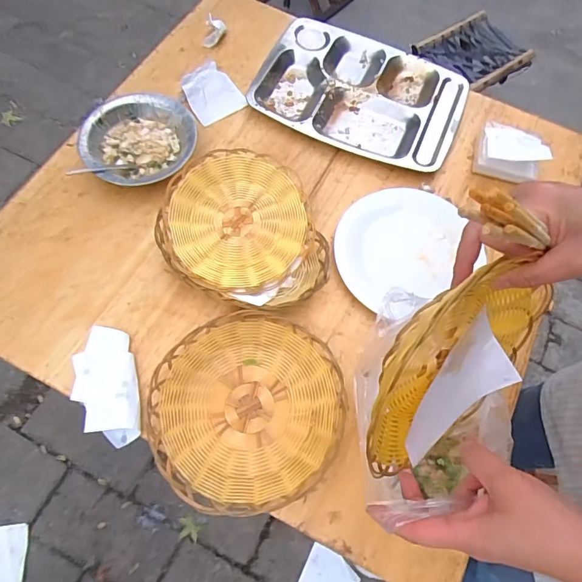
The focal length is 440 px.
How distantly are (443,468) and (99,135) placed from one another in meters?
0.699

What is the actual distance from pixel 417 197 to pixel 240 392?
0.402 meters

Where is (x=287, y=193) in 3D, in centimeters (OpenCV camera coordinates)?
(-0.6, -14.1, 63.8)

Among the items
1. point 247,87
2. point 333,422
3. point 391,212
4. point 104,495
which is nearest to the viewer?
point 333,422

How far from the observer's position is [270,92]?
0.788 metres

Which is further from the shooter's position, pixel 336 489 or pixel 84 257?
pixel 84 257

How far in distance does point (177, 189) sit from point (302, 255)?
0.200 metres

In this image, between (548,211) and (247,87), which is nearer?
(548,211)

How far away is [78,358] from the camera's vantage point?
57.8cm

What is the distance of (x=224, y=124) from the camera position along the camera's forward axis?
29.79 inches

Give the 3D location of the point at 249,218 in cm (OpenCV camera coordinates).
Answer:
(-5.9, -10.3, 62.6)

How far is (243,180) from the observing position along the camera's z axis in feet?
2.084

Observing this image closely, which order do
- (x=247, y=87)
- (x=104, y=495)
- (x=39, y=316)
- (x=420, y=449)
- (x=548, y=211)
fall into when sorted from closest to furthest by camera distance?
(x=548, y=211)
(x=420, y=449)
(x=39, y=316)
(x=247, y=87)
(x=104, y=495)

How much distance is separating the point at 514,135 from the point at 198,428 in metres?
0.657

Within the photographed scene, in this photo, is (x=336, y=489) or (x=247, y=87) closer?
(x=336, y=489)

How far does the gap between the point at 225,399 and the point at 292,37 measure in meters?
0.667

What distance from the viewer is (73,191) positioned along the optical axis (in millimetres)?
706

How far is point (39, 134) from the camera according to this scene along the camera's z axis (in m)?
1.561

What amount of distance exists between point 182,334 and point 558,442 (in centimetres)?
52.0

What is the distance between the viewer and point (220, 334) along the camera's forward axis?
1.872 ft

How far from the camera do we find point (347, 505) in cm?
53.3

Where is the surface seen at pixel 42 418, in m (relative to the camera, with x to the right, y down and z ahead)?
(-0.593, 0.305, 1.051)

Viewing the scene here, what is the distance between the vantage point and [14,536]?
37.54 inches
